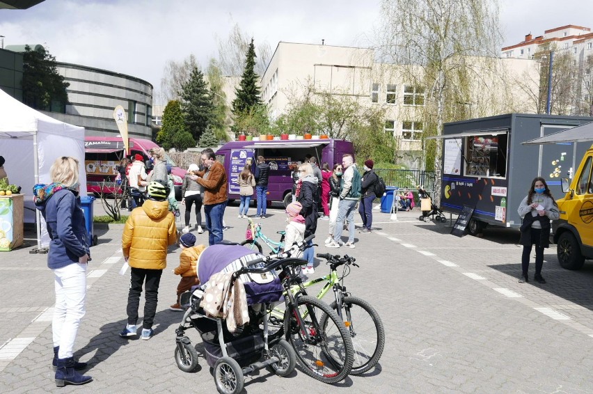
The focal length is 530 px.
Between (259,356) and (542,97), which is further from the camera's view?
(542,97)

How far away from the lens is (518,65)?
4916 cm

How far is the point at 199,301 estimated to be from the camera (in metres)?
4.43

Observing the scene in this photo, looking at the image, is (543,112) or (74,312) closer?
(74,312)

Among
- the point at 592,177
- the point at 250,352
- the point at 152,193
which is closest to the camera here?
the point at 250,352

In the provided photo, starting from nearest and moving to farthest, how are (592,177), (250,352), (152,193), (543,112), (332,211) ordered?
(250,352) → (152,193) → (592,177) → (332,211) → (543,112)

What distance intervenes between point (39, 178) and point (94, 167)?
13.2 meters

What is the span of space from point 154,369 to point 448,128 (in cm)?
1331

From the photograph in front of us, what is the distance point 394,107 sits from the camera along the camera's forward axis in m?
25.4

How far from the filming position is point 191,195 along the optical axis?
13133 millimetres

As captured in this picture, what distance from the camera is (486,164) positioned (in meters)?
13.9

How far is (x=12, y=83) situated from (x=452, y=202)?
32.3 m

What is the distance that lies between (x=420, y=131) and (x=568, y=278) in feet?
45.5

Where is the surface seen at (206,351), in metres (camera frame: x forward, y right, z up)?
(4.50, -0.76, -1.30)

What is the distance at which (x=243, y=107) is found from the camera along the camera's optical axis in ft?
187

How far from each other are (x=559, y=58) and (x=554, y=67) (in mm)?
5249

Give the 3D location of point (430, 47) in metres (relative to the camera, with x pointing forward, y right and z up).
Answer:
(20.97, 5.27, 5.87)

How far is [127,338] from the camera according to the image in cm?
553

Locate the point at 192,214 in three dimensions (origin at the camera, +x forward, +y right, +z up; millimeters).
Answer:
(17984, -3508, -598)

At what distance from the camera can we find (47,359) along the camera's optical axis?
4969mm

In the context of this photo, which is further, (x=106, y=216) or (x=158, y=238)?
(x=106, y=216)

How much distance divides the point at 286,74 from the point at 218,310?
38.8 meters

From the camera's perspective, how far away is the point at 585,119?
12.9m
